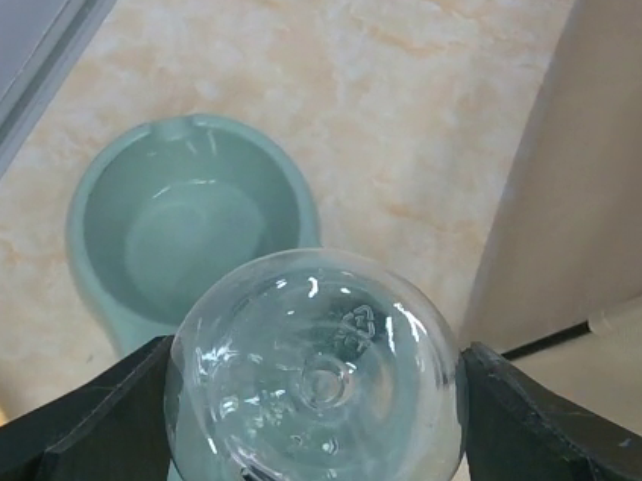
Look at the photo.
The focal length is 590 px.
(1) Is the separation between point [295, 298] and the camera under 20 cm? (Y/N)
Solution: Y.
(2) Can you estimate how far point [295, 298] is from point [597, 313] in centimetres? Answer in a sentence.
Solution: They're about 17.9 cm apart.
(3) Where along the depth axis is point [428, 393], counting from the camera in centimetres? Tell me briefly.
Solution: 11.8 cm or so.
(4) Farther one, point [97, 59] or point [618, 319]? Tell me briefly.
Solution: Point [97, 59], I'd say.
